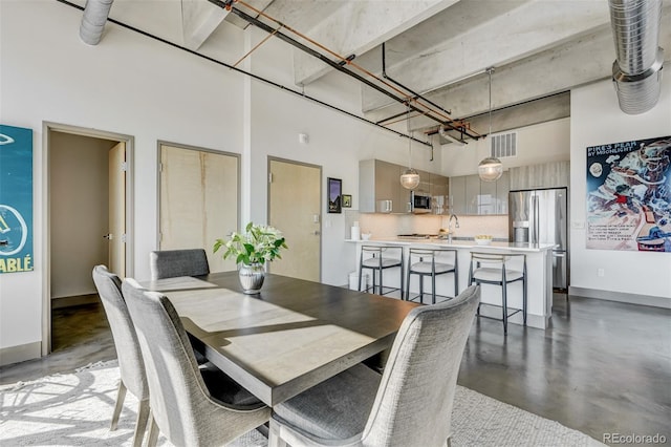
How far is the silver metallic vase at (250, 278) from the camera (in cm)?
193.3
